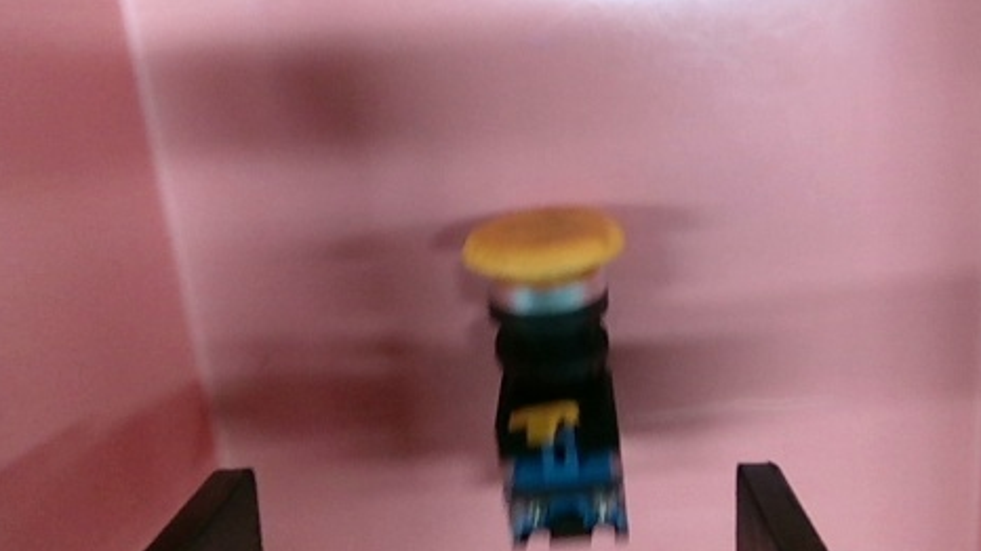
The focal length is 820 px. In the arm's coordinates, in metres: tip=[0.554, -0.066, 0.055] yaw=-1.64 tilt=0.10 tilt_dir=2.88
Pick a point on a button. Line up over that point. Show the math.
Button: pixel (546, 377)
Where the gripper would land: (505, 464)
Error right in the picture ≈ 0.009 m
Error up in the picture ≈ 0.016 m
Picture right, in the arm's axes = (cos(yaw), sin(yaw)) = (cos(-1.64), sin(-1.64)) = (-0.069, -0.998)
Picture up, in the arm's axes = (-sin(yaw), cos(yaw)) = (0.998, -0.069)
Move = error right × picture right + error up × picture up = 0.009 × (-0.069, -0.998) + 0.016 × (0.998, -0.069) = (0.015, -0.010) m
New position = tip + move = (0.554, -0.066) + (0.015, -0.010) = (0.569, -0.076) m
Distance to move = √(0.015² + (-0.010)²) = 0.018 m
Lined up before the move (within 0.02 m)? 0.018 < 0.02, so yes
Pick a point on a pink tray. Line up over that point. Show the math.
Pink tray: pixel (66, 219)
Where the gripper would land: (505, 464)
Error right in the picture ≈ -0.095 m
Error up in the picture ≈ 0.053 m
Picture right, in the arm's axes = (cos(yaw), sin(yaw)) = (cos(-1.64), sin(-1.64)) = (-0.069, -0.998)
Picture up, in the arm's axes = (-sin(yaw), cos(yaw)) = (0.998, -0.069)
Move = error right × picture right + error up × picture up = -0.095 × (-0.069, -0.998) + 0.053 × (0.998, -0.069) = (0.059, 0.091) m
New position = tip + move = (0.554, -0.066) + (0.059, 0.091) = (0.613, 0.025) m
Distance to move = √(0.059² + 0.091²) = 0.108 m
Lined up before the move (within 0.02 m)? 0.108 ≥ 0.02, so no
